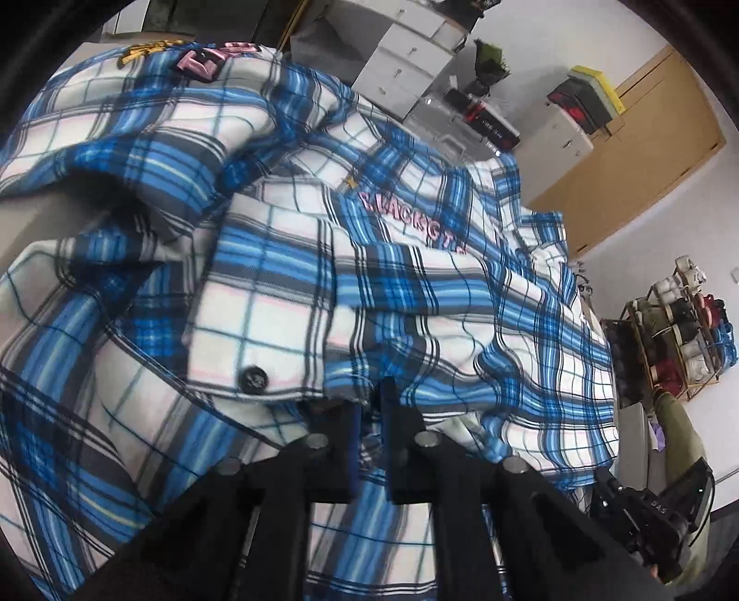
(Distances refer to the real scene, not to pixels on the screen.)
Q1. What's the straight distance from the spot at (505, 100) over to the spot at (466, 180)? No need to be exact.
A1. Around 155 centimetres

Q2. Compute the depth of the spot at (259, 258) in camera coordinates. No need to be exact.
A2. Around 13 centimetres

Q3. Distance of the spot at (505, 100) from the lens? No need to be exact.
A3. Around 116 centimetres

